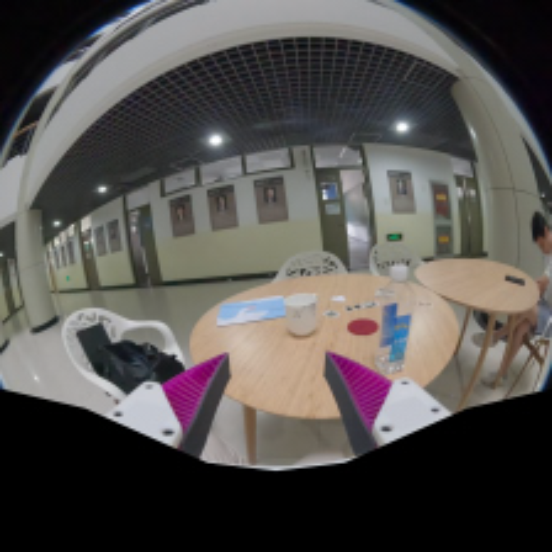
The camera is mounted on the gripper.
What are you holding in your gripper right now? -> Nothing, it's empty.
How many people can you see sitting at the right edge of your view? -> There is one person sitting there.
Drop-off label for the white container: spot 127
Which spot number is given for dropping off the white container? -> The white container should go to spot 127.
Calculate the distance from point 136,195 to the spot near 395,328. (Unit: m) -> About 5.25 m.
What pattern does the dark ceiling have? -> A grid of small squares.
